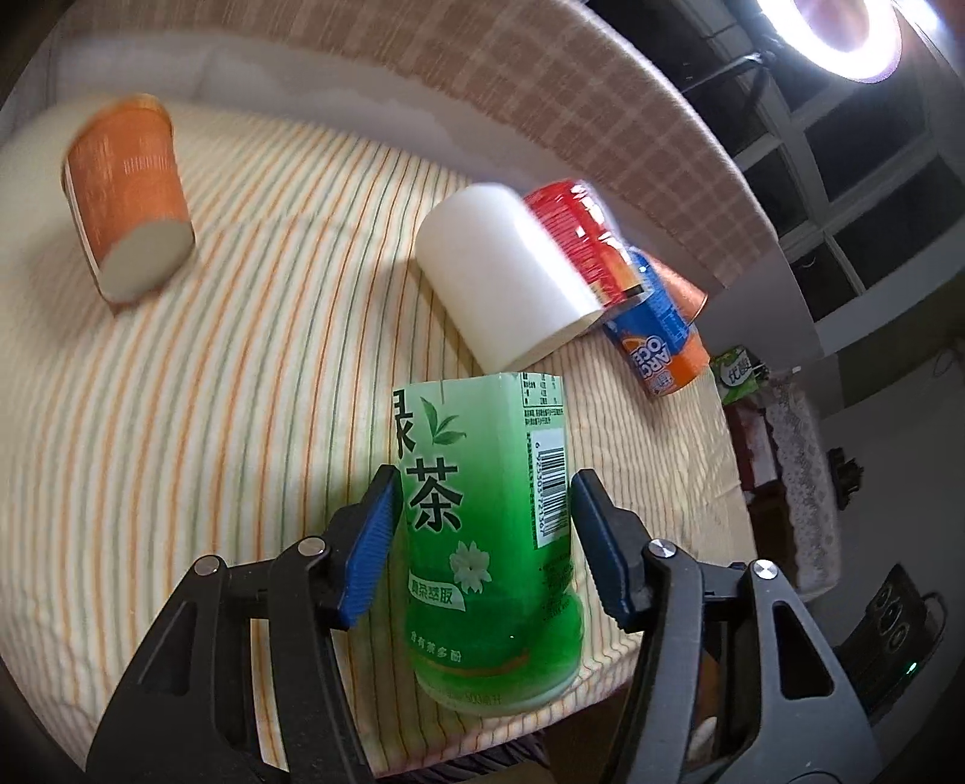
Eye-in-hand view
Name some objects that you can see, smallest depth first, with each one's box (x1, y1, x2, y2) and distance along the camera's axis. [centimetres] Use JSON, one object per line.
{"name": "green snack package", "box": [393, 373, 583, 716], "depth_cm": 9.2}
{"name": "white paper roll", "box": [415, 184, 603, 374], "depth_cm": 17.0}
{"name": "red can", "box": [524, 180, 642, 309], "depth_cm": 21.6}
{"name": "blue orange can", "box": [604, 248, 709, 397], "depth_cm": 28.1}
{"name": "orange paper cup", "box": [646, 254, 708, 325], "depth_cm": 31.2}
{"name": "green snack package", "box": [710, 346, 760, 405], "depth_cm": 70.0}

